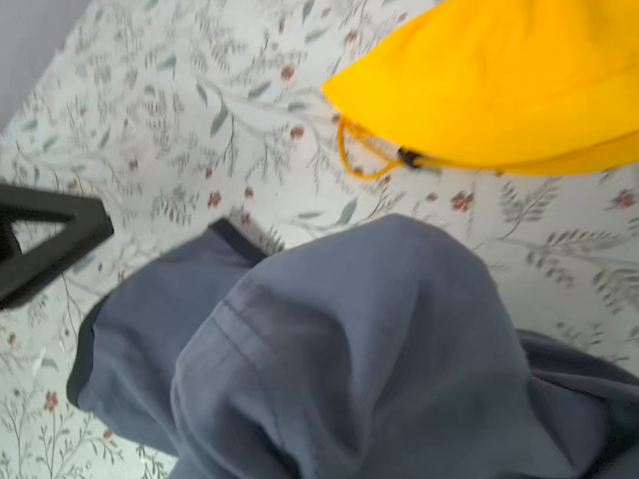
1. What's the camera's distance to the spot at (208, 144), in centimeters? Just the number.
43.6
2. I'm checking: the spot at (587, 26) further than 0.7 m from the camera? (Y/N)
N.
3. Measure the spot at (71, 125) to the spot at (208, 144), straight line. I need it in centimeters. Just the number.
23.1
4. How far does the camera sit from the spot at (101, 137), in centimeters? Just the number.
49.4
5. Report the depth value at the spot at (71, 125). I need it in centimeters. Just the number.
52.0
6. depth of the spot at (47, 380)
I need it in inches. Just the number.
15.1
